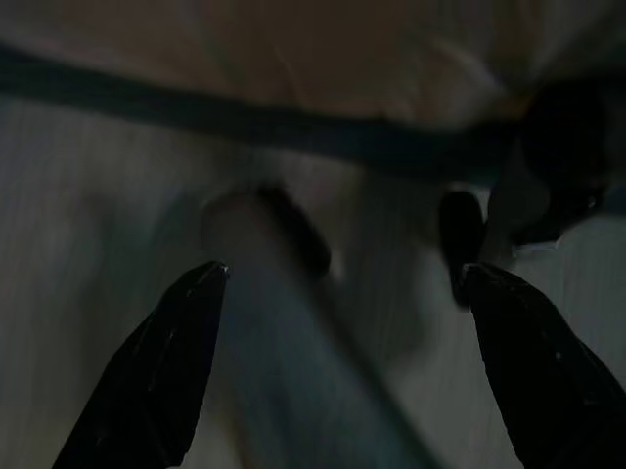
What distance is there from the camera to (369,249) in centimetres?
58.0

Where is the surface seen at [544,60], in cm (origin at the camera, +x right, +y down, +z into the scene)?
(16.2, -12.3, 28.1)

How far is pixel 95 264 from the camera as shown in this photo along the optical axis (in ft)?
1.68

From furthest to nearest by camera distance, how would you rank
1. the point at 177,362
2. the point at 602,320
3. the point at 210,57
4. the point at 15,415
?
the point at 602,320 → the point at 15,415 → the point at 210,57 → the point at 177,362

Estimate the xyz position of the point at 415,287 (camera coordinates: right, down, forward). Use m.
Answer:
(0.146, 0.081, 0.589)

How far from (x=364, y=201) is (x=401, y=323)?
18.7 centimetres

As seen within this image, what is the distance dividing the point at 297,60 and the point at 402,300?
0.38 metres

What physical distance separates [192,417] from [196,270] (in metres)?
0.03

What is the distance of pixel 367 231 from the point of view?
58.2 cm

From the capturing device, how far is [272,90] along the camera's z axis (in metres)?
0.38

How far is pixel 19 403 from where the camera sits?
0.48 meters

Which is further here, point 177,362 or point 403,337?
point 403,337

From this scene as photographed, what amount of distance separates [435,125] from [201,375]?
37.1 centimetres

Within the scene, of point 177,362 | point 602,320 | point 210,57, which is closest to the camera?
point 177,362

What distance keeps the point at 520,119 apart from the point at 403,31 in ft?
0.55

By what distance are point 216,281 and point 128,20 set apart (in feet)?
0.95

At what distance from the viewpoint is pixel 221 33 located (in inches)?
11.85

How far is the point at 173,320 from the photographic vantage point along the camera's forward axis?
0.260ft

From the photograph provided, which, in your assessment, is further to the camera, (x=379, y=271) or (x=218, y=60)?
(x=379, y=271)

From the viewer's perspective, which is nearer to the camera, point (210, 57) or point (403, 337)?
point (210, 57)

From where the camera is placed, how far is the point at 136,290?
0.52 meters

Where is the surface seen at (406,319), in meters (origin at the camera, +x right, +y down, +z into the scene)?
(0.132, 0.127, 0.582)

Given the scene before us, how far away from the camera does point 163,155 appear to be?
1.764 ft
